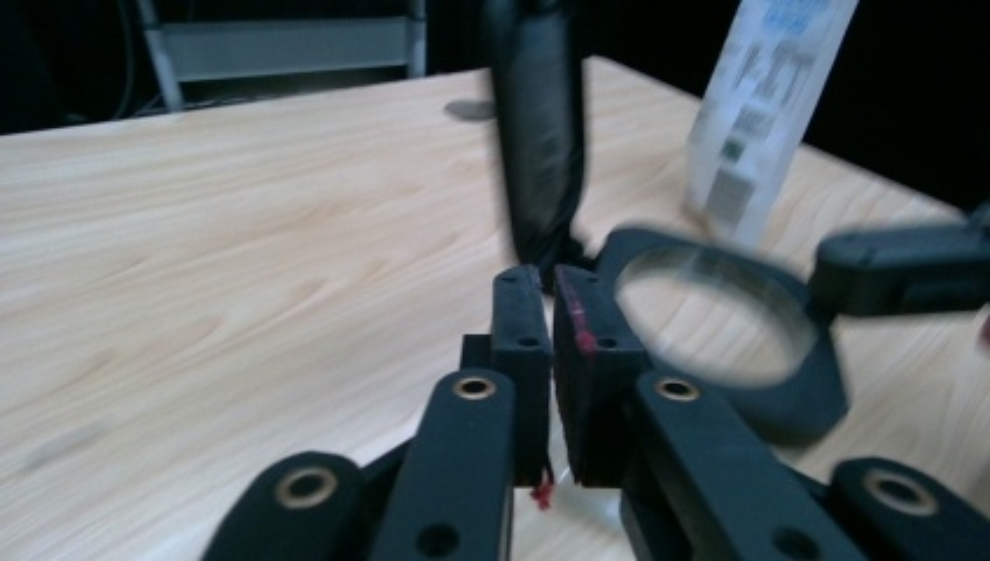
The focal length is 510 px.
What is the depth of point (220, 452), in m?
0.185
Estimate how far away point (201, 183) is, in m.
0.316
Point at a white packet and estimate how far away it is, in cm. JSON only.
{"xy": [785, 33], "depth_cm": 27.2}
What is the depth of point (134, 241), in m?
0.267
